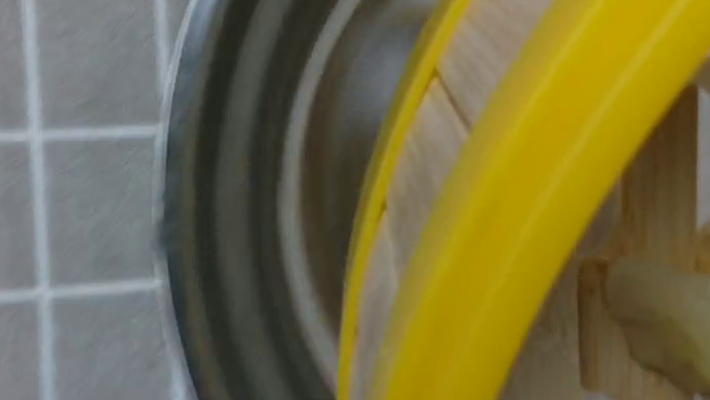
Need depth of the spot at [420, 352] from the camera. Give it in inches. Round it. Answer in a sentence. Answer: The spot at [420, 352] is at a depth of 3 in.
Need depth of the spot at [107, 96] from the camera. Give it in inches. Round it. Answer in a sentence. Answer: The spot at [107, 96] is at a depth of 12 in.
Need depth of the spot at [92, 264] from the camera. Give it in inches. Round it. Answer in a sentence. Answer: The spot at [92, 264] is at a depth of 12 in.
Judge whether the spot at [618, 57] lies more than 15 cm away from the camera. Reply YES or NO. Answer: NO
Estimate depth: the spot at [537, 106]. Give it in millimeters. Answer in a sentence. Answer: Looking through the camera, the spot at [537, 106] is about 66 mm away.
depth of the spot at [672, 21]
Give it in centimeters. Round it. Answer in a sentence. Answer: The camera is separated from the spot at [672, 21] by 6 cm.
